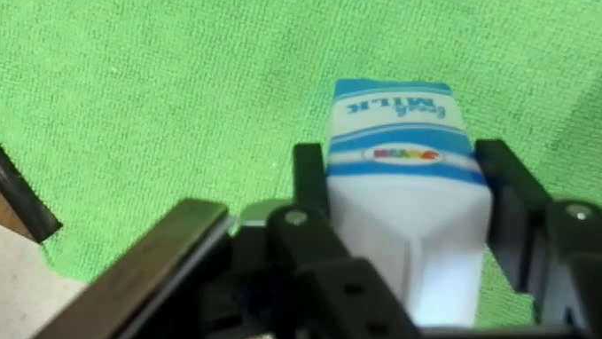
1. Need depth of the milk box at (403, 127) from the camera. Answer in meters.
0.180 m
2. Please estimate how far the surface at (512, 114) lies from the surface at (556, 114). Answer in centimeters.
1.5 cm
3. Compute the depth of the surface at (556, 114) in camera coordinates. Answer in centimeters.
24.1 cm
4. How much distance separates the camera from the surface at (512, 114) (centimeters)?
24.5 cm
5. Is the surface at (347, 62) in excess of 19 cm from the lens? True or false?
true
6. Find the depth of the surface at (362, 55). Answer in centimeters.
24.8 cm
